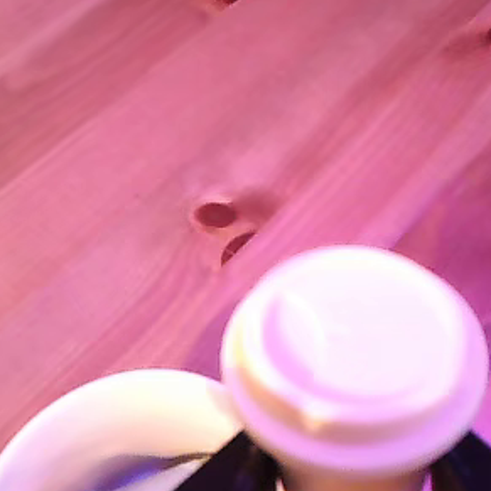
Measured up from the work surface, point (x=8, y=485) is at 74 mm.
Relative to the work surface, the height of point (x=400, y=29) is 0 mm.
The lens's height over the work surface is 268 mm.
